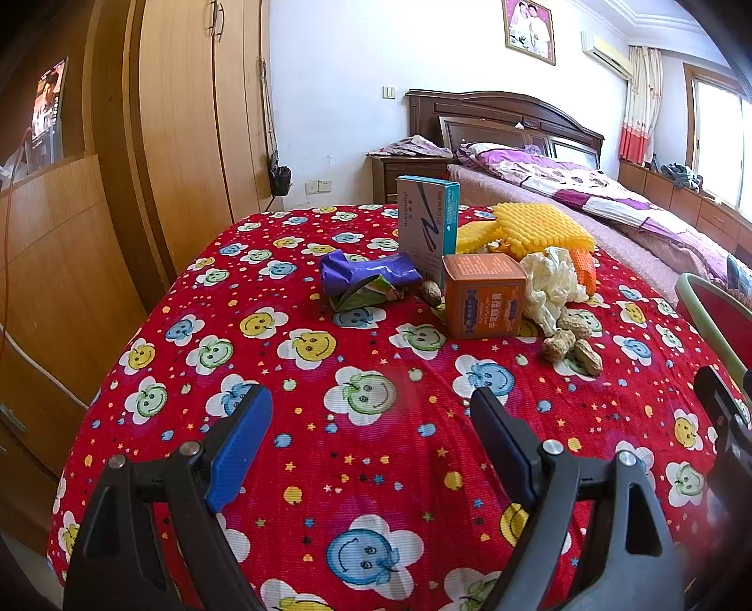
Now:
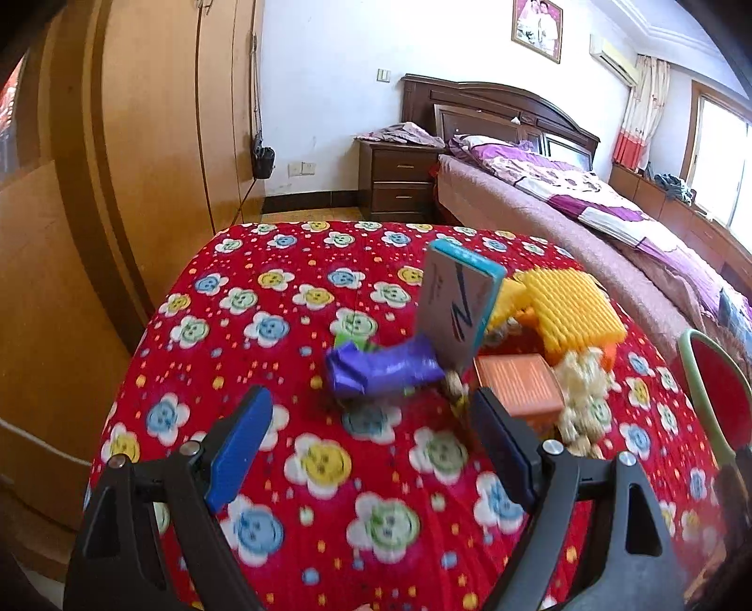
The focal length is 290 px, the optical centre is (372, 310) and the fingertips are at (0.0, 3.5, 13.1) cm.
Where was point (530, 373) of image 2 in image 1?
[493, 261]
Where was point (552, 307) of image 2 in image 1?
[516, 223]
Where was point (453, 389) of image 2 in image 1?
[431, 292]
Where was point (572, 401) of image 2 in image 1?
[542, 288]
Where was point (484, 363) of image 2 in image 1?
[450, 257]
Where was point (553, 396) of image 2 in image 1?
[515, 272]
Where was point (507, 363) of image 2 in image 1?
[472, 256]
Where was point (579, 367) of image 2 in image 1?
[542, 256]
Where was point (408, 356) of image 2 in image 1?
[388, 263]
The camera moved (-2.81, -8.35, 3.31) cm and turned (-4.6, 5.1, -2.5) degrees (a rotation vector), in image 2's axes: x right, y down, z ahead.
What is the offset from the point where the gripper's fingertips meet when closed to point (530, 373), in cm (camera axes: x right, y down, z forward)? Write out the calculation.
Match in image 1: (493, 261)
Lens distortion: too large to triangulate
Depth by eye ~ 15.3 cm
Right of the camera ~ 9.6 cm
Down from the camera ~ 3.8 cm
From the fingertips = (right, down, depth) - fingertips = (9.6, 3.8, 15.3) - (0.0, 3.5, 13.1) = (9.6, 0.3, 2.2) cm
Would the fingertips close on that exact spot? no
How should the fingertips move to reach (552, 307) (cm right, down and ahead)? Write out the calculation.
Match in image 1: (516, 223)
Lens distortion: too large to triangulate
Depth by eye ~ 18.5 cm
Right of the camera ~ 13.3 cm
Down from the camera ~ -0.2 cm
From the fingertips = (right, down, depth) - fingertips = (13.3, -0.2, 18.5) - (0.0, 3.5, 13.1) = (13.3, -3.7, 5.4) cm
Would the fingertips close on that exact spot? no
